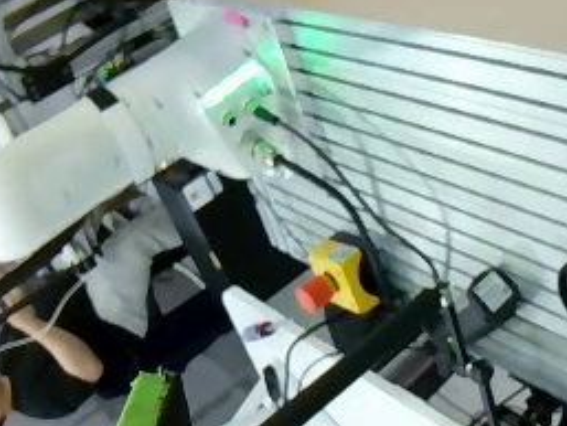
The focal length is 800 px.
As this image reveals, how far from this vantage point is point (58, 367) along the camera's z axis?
8.825ft

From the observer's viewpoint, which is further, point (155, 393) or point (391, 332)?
point (391, 332)

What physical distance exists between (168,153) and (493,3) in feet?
1.84

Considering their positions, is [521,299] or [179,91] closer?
[521,299]

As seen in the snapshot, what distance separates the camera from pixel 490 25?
39.7 cm

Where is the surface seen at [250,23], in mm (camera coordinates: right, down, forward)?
(-38, -209, 871)

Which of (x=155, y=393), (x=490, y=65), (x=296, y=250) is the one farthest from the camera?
(x=296, y=250)

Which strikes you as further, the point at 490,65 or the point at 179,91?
the point at 179,91

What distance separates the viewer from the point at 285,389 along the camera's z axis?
1132 millimetres

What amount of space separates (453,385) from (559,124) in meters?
0.43

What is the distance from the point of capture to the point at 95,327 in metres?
2.80

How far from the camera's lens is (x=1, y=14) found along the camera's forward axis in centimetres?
214.0

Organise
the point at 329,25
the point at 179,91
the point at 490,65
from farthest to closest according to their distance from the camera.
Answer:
the point at 179,91 > the point at 329,25 > the point at 490,65

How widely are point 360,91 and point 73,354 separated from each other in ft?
6.89

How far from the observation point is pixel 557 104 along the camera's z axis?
0.59 m

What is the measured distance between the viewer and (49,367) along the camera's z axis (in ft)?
8.82

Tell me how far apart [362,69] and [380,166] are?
120 mm

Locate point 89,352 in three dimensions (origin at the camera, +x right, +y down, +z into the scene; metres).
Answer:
(-0.669, 0.476, 2.681)

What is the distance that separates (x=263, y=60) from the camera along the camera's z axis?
2.913 feet

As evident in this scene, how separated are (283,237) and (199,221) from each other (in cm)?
117.0

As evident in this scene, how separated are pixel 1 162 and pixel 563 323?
1.883 feet

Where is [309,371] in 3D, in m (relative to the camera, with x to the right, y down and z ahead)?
(0.033, 0.208, 1.039)

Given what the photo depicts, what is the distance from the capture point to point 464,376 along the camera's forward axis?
92.9 cm
